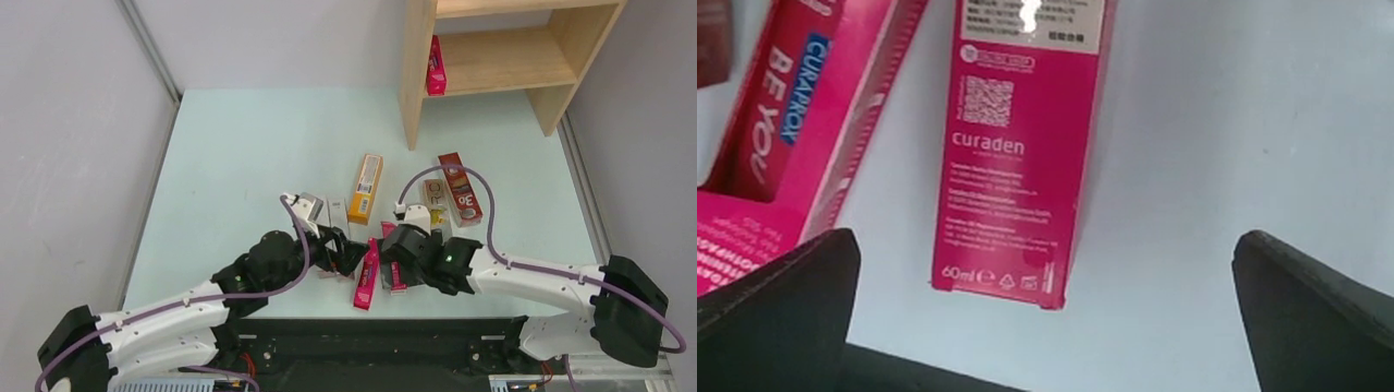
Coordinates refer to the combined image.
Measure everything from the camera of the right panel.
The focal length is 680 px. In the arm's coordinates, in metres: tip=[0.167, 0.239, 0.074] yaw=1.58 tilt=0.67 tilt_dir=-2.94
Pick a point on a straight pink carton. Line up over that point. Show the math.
Straight pink carton: at (1039, 12)
Spot straight below the gripper: (1061, 212)
Gap right in the picture ≈ -0.005 m
Gap up in the picture ≈ 0.050 m
Picture right, in the arm's axes = (cos(yaw), sin(yaw)) = (cos(1.58), sin(1.58)) = (-0.009, 1.000)
Picture up, in the arm's axes = (-sin(yaw), cos(yaw)) = (-1.000, -0.009)
Move = gap right × picture right + gap up × picture up = -0.005 × (-0.009, 1.000) + 0.050 × (-1.000, -0.009) = (-0.050, -0.005) m
Target = tip + move = (0.167, 0.239) + (-0.050, -0.005) = (0.117, 0.234) m
Distance to move = √((-0.050)² + (-0.005)²) = 0.050 m
Already lined up (within 0.02 m)? 0.050 ≥ 0.02, so no
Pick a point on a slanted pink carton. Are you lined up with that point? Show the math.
Slanted pink carton: at (820, 47)
Spot straight below the gripper: (1061, 212)
Gap right in the picture ≈ -0.064 m
Gap up in the picture ≈ 0.042 m
Picture right, in the arm's axes = (cos(yaw), sin(yaw)) = (cos(1.58), sin(1.58)) = (-0.009, 1.000)
Picture up, in the arm's axes = (-sin(yaw), cos(yaw)) = (-1.000, -0.009)
Move = gap right × picture right + gap up × picture up = -0.064 × (-0.009, 1.000) + 0.042 × (-1.000, -0.009) = (-0.041, -0.064) m
Target = tip + move = (0.167, 0.239) + (-0.041, -0.064) = (0.126, 0.175) m
Distance to move = √((-0.041)² + (-0.064)²) = 0.076 m
Lined up (within 0.02 m)? 0.076 ≥ 0.02, so no
